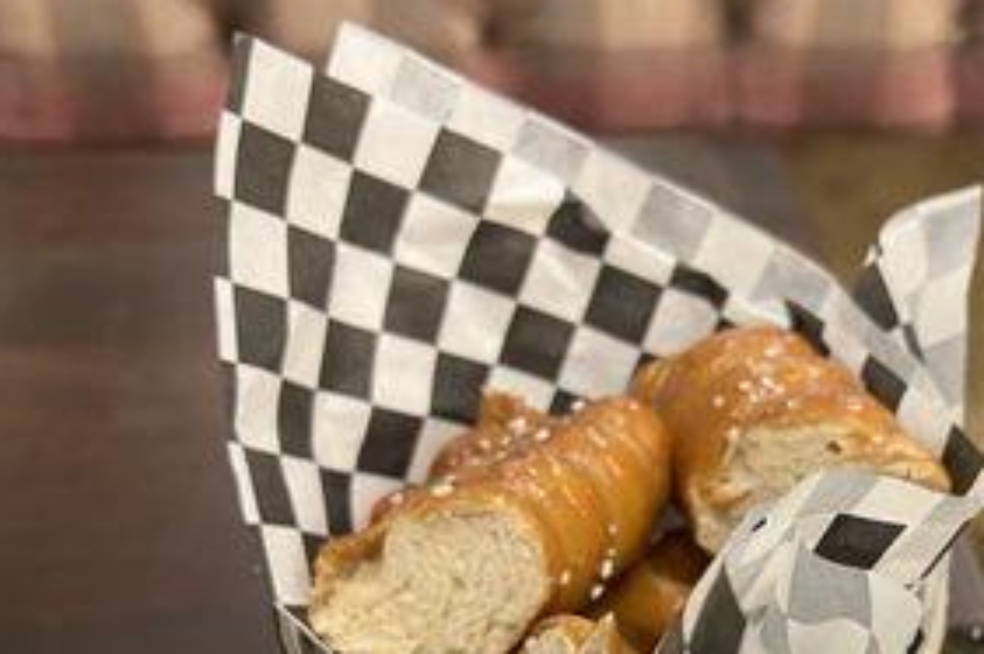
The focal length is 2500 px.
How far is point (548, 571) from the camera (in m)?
0.451
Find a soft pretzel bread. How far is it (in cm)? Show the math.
Pixel: (495, 536)
Edge pixels: (327, 641), (663, 431)
Apparent span = sqrt((663 - 327)^2 + (641 - 431)^2) = 396 px
Real span ≈ 7.2 cm
Depth = focal length * real span / apparent span = 2500 * 7.2 / 396 = 45.5 cm
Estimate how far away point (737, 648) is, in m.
0.380
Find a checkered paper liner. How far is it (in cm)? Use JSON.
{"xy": [562, 316], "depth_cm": 50.3}
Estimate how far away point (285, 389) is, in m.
0.478
